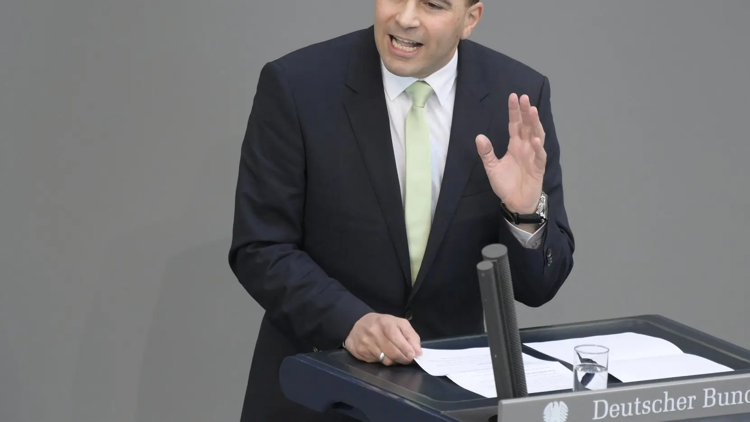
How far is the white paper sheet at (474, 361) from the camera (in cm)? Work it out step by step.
Opposite edges: (417, 363), (548, 361)
Real span ≈ 19.0 cm
Span in the image = √((548 − 417)² + (363 − 361)²) = 131 px
Focal length ≈ 7000 px
Distance = focal length × real span / span in the image = 7000 × 19.0 / 131 = 1015.3 cm
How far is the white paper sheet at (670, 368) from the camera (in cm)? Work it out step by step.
Opposite edges: (612, 375), (722, 364)
Real span ≈ 16.1 cm
Span in the image = √((722 − 612)² + (375 − 364)²) = 111 px
Distance = focal length × real span / span in the image = 7000 × 16.1 / 111 = 1015.3 cm
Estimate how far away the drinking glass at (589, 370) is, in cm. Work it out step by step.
Opposite edges: (591, 344), (591, 390)
Real span ≈ 6.6 cm
Span in the image = 390 − 344 = 46 px
Distance = focal length × real span / span in the image = 7000 × 6.6 / 46 = 1004.3 cm
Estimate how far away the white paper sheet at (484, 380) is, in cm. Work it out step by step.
Opposite edges: (453, 381), (570, 369)
Real span ≈ 17.1 cm
Span in the image = √((570 − 453)² + (381 − 369)²) = 118 px
Distance = focal length × real span / span in the image = 7000 × 17.1 / 118 = 1014.4 cm
